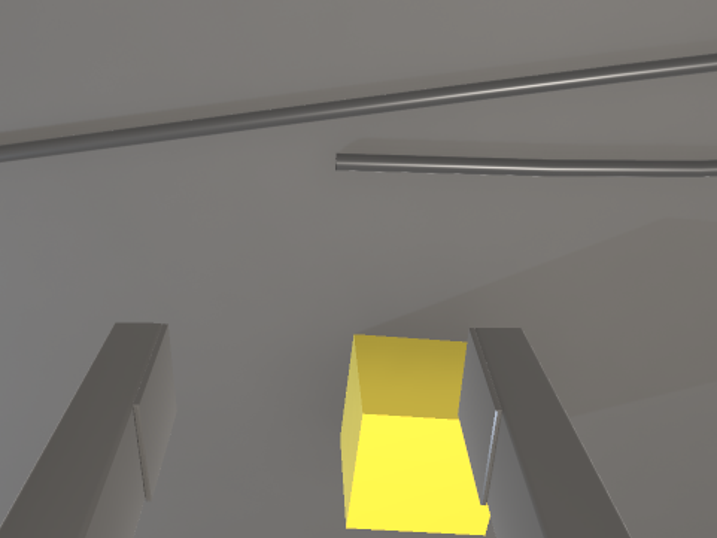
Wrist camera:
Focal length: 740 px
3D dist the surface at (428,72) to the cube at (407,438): 110 millimeters
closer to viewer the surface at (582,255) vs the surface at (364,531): the surface at (582,255)
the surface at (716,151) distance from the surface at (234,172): 152 millimeters
